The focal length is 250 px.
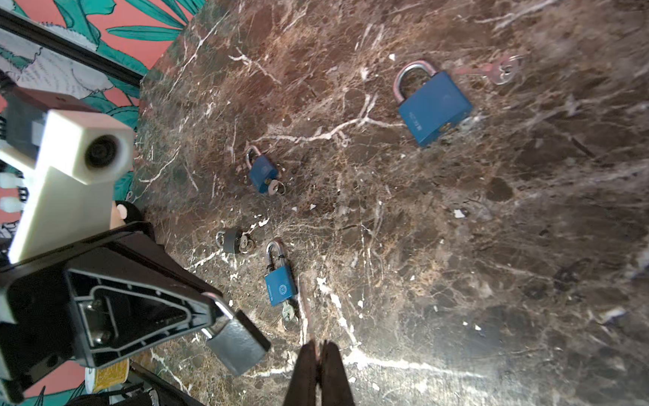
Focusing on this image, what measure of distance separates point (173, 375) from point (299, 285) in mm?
342

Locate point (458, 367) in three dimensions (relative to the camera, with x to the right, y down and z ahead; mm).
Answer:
(100, 115, 187)

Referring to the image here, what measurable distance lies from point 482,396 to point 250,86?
17.16 inches

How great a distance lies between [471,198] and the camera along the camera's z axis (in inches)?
7.81

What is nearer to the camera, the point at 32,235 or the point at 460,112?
the point at 32,235

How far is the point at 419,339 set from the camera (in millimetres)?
205

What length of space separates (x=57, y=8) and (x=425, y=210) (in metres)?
0.889

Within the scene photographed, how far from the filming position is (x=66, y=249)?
143 millimetres

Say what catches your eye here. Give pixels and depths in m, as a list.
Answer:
- grey padlock [240,345]: 0.140 m

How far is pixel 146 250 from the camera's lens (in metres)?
0.159

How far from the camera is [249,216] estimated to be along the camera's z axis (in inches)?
14.05

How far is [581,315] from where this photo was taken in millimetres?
155

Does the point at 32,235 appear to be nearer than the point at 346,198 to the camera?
Yes

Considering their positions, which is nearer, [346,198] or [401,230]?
[401,230]

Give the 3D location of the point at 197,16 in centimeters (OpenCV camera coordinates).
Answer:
(-27.8, -38.0, 55.3)

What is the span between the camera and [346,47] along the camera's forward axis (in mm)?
294

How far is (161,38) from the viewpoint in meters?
0.653

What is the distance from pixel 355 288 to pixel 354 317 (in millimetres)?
26
